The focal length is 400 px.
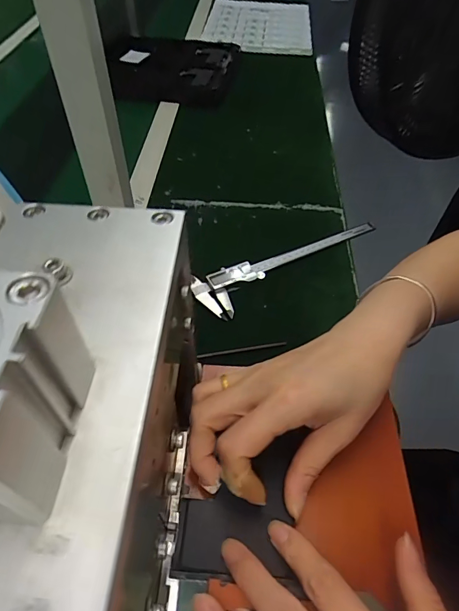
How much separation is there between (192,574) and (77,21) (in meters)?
0.447

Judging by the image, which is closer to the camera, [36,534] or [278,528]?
[36,534]

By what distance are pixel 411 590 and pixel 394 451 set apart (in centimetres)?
8.5

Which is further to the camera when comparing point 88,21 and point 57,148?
point 57,148

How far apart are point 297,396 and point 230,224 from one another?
1.362 feet

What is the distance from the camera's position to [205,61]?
36.10 inches

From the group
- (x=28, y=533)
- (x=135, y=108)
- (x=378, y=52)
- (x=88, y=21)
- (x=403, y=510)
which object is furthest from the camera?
(x=135, y=108)

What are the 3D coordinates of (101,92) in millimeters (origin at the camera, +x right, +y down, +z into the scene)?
(-130, -213, 425)

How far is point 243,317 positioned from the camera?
0.467 metres

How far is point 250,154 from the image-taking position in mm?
722

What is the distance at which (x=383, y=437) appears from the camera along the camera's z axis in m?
0.253

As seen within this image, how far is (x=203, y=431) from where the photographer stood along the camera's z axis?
219 mm

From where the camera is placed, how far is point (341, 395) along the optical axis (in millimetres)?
208

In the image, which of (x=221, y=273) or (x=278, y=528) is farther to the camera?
(x=221, y=273)

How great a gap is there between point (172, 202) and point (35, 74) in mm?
241

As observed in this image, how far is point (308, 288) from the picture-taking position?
508 millimetres

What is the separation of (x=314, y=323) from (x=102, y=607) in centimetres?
40.7

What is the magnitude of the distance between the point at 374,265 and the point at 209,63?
1.901 ft

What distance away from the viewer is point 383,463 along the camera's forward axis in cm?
24.6

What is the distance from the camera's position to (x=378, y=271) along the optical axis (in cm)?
70.8

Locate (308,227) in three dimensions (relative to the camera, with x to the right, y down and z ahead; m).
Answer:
(0.120, -0.113, 0.607)

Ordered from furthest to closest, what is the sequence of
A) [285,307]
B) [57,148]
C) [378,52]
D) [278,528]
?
[57,148] → [378,52] → [285,307] → [278,528]

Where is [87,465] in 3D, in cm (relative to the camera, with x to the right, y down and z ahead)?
(-4.1, 4.7, 11.2)
